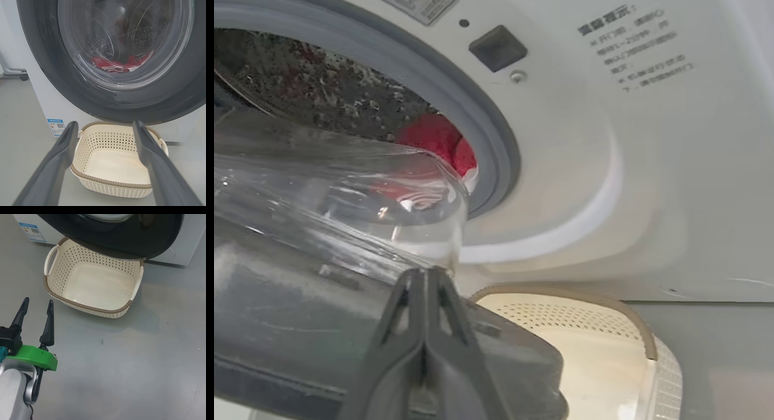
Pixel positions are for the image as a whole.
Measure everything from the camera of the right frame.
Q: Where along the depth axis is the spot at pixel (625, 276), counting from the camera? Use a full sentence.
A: The camera is separated from the spot at pixel (625, 276) by 455 mm.
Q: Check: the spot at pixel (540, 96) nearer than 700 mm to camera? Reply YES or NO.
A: YES
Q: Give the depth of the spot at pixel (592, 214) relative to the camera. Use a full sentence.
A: The spot at pixel (592, 214) is at a depth of 375 mm.
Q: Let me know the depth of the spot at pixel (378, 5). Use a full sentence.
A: Measured from the camera, the spot at pixel (378, 5) is 236 mm away.
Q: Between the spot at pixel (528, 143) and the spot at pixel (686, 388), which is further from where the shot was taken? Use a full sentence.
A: Between the spot at pixel (686, 388) and the spot at pixel (528, 143), the object deeper in the scene is the spot at pixel (686, 388).
